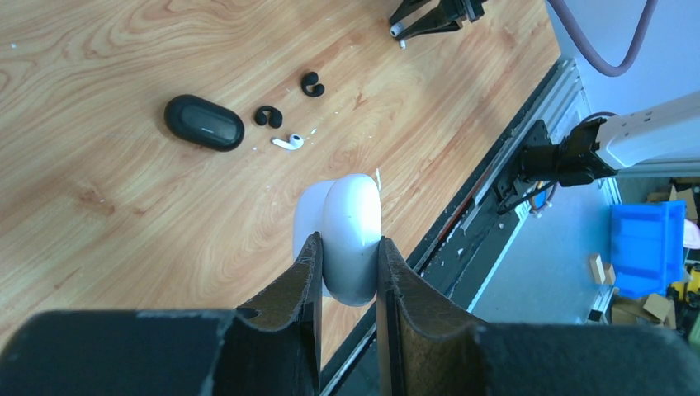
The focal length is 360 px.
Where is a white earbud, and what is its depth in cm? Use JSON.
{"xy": [295, 143], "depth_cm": 36.8}
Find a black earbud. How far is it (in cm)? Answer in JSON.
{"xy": [276, 115], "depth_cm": 35.4}
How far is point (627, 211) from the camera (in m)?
0.865
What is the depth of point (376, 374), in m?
0.453
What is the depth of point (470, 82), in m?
0.554
